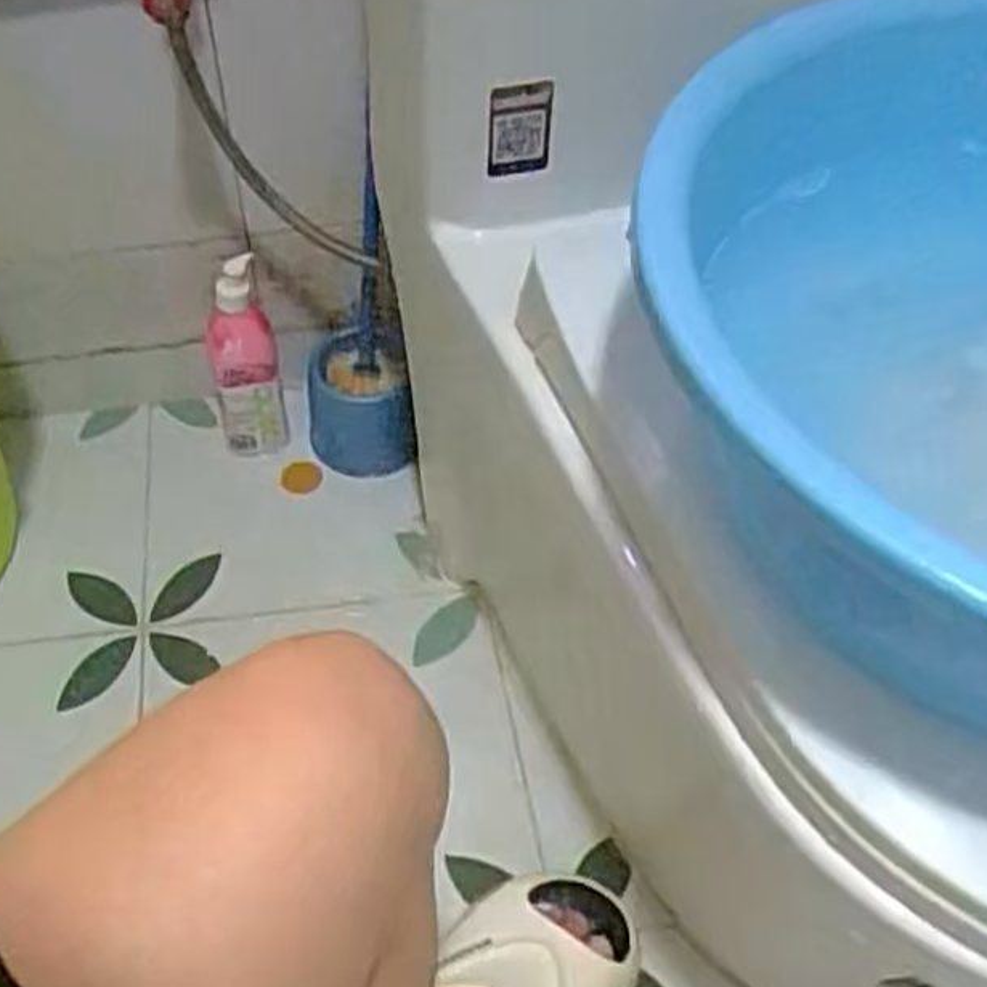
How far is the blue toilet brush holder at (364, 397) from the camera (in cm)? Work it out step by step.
Edges: (359, 324), (359, 478)
Physical span ≈ 14.6 cm
Span in the image = 478 − 324 = 154 px
Focal length ≈ 1130 px
Distance from the camera = focal length × physical span ÷ span in the image = 1130 × 14.6 ÷ 154 = 107.1 cm
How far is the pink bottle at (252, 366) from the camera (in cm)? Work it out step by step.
Edges: (229, 257), (261, 455)
Physical span ≈ 18.7 cm
Span in the image = √((261 − 229)² + (455 − 257)²) = 201 px
Distance from the camera = focal length × physical span ÷ span in the image = 1130 × 18.7 ÷ 201 = 105.1 cm
